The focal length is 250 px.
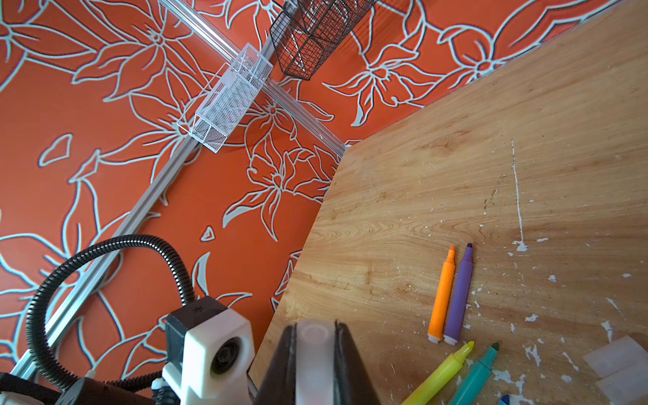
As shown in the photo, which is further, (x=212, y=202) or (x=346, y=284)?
(x=212, y=202)

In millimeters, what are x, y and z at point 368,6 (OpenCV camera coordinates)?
(88, -364, 491)

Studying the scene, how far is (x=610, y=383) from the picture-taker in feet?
0.660

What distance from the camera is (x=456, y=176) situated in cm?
44.1

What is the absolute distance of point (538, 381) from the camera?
0.238 m

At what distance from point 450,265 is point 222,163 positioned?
630 millimetres

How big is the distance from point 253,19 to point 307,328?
2.514 ft

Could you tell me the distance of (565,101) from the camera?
356 mm

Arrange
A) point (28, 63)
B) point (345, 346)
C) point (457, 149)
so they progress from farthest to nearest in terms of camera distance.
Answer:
point (28, 63) → point (457, 149) → point (345, 346)

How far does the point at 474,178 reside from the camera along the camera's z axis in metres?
0.410

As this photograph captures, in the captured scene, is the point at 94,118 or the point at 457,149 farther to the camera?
the point at 94,118

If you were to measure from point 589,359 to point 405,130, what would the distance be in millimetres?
530

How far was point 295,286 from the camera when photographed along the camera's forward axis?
67.7 centimetres

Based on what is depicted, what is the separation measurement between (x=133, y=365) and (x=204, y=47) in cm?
80.5

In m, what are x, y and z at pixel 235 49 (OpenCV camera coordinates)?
(-0.274, -0.441, 0.752)

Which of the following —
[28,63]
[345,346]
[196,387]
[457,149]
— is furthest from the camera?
[28,63]

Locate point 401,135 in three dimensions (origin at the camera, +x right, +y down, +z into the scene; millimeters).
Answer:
(203, -166, 660)

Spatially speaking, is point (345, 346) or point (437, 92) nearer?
point (345, 346)

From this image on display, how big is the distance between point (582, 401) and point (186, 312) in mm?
315

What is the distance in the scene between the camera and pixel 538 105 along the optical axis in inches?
15.21

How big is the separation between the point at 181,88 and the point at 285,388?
0.812 metres

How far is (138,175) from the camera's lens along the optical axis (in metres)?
0.606

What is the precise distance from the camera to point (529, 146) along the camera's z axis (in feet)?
1.194
